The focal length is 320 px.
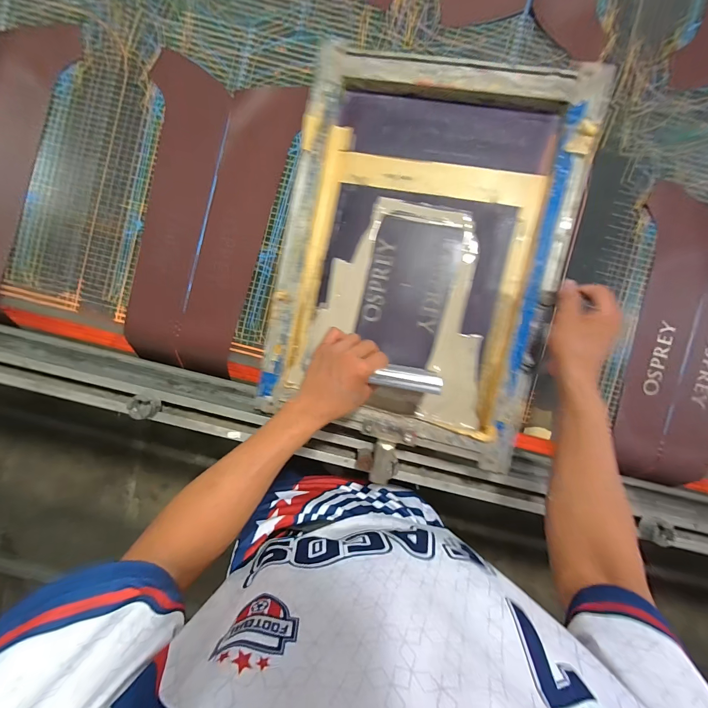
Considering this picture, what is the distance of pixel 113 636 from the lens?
0.202 m

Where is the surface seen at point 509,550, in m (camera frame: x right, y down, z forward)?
(0.544, 0.686, 1.129)

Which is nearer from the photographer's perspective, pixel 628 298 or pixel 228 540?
pixel 228 540

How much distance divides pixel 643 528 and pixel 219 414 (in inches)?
27.00

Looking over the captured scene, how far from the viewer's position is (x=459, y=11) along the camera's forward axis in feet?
1.679

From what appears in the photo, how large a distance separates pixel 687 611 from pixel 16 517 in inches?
103.98

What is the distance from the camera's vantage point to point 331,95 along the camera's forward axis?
46.3 cm

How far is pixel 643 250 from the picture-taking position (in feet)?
1.733

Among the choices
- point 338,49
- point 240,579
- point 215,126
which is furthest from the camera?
point 215,126

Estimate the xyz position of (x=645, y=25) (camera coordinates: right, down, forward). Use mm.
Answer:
(474, -535, 525)

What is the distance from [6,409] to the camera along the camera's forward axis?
120.5cm

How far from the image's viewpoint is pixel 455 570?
0.300 metres

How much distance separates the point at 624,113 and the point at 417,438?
62.4 centimetres

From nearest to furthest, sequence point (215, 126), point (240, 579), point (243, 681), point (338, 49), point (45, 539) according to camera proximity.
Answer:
point (243, 681), point (240, 579), point (338, 49), point (215, 126), point (45, 539)

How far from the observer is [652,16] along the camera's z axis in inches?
20.66

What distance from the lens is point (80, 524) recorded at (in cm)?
126.1

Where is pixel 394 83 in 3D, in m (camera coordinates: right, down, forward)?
(0.057, -0.384, 0.458)

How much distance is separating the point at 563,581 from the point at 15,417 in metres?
1.717

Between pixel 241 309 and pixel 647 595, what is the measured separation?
58.5cm

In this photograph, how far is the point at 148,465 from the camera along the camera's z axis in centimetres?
121.2

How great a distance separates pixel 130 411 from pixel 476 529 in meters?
1.149

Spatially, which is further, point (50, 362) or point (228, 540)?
point (50, 362)

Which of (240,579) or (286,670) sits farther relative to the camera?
(240,579)
